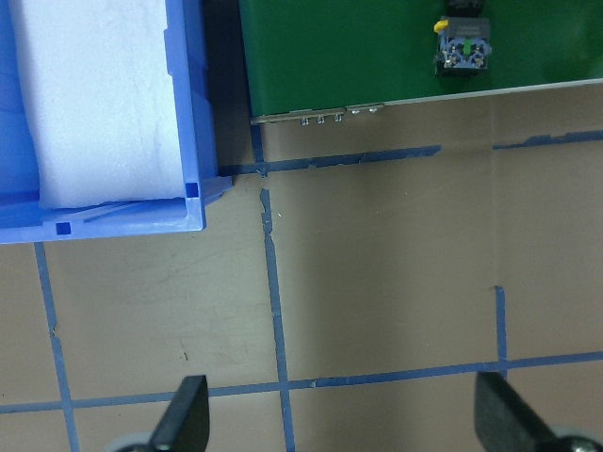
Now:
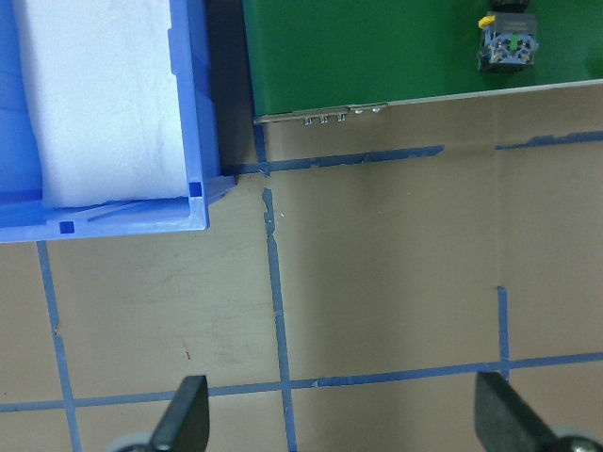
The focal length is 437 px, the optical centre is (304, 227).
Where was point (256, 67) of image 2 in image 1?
[253, 67]
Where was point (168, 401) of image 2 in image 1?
[167, 402]
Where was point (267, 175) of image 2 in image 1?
[264, 176]
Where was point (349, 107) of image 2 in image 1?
[345, 108]
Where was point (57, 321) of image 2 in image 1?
[54, 322]
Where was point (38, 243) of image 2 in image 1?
[35, 244]
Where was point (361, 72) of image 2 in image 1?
[357, 73]
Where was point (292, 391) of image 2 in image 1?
[290, 391]
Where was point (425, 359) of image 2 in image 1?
[423, 359]
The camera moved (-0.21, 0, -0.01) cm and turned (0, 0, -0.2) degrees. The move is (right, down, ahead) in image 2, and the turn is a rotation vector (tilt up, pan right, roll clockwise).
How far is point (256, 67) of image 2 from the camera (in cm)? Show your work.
In image 1: (253, 67)
Lens distortion: small
With the camera's turn undone = (253, 67) rotated by (0, 0, 0.2) degrees = (254, 67)
Shift in x = 254 - 256 = -2 px, too small to triangulate
Estimated depth ~ 36.3 cm
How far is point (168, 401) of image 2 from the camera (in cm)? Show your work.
In image 1: (167, 402)
Lens distortion: small
With the camera's turn undone = (167, 402) rotated by (0, 0, 0.2) degrees = (166, 402)
Shift in x = 166 - 168 = -2 px, too small to triangulate
Estimated depth ~ 48.2 cm
